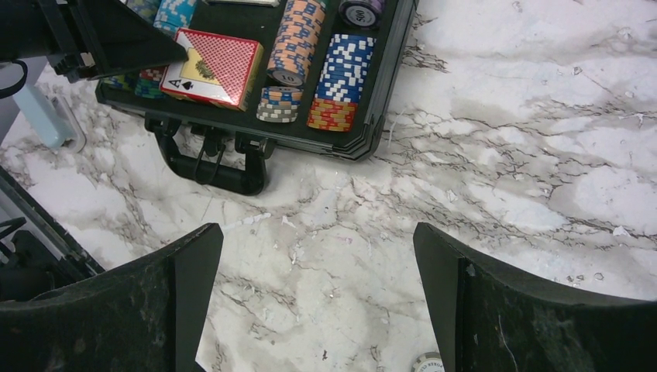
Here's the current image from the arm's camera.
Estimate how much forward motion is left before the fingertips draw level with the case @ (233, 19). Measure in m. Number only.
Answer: 0.263
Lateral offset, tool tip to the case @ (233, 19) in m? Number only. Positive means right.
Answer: -0.091
